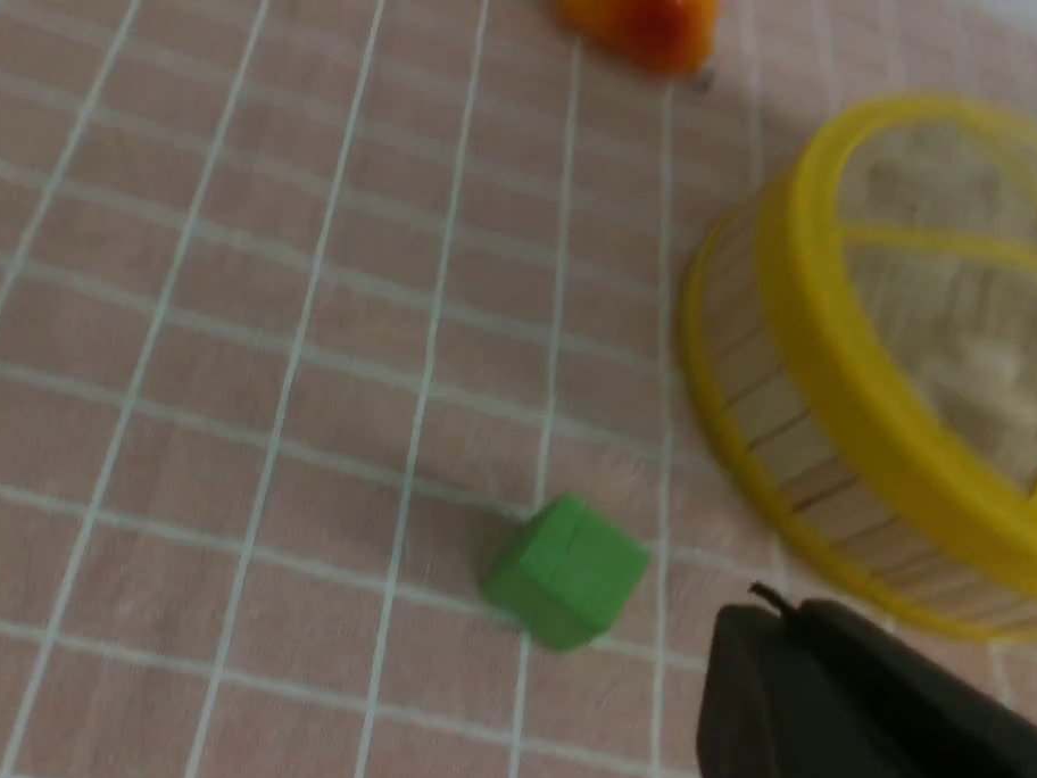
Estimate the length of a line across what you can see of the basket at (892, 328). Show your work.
Physical span: about 20.5 cm
Edges: (890, 99), (890, 611)
Span in the image = 611 - 99 = 512 px
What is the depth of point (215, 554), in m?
0.320
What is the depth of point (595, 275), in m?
0.426
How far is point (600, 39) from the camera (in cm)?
48.6
